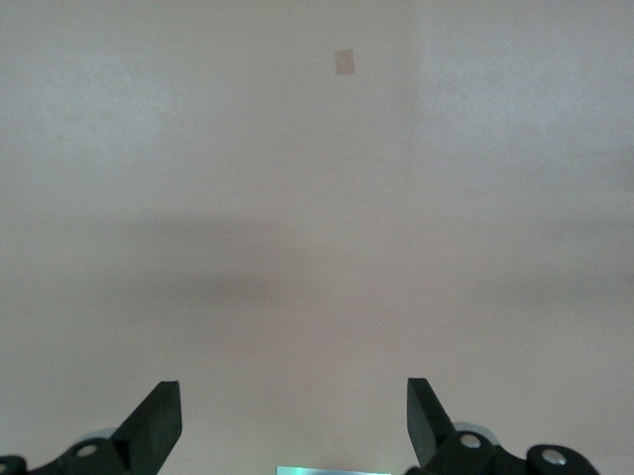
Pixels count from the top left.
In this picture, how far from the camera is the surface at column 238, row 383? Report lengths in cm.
61.4 cm

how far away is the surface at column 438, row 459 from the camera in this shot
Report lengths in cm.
9.7 cm

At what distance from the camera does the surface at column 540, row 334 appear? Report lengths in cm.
56.3 cm

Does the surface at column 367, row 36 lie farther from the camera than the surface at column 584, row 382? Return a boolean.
false

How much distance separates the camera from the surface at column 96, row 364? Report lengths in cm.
62.5 cm

